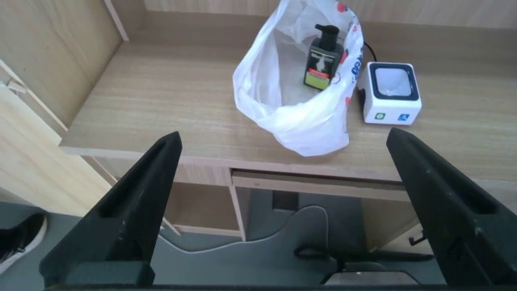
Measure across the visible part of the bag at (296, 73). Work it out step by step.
True span ≈ 21.9 cm
Opposite edges: (239, 64), (355, 83)
Span in pixels = √((355 - 239)² + (83 - 64)²) = 118 px
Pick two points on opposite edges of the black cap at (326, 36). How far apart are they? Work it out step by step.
True span ≈ 4.1 cm
Opposite edges: (325, 49), (327, 25)
Span in pixels = √((327 - 325)² + (49 - 25)²) = 24 px
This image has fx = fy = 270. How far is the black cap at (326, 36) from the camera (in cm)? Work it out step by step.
Depth = focal length × true span / span in pixels = 270 × 4.1 / 24 = 46.1 cm
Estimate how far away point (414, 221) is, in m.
0.743
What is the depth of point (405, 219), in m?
0.789
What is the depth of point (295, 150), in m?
0.476
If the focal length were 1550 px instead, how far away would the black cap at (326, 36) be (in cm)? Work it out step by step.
Depth = focal length × true span / span in pixels = 1550 × 4.1 / 24 = 264.8 cm
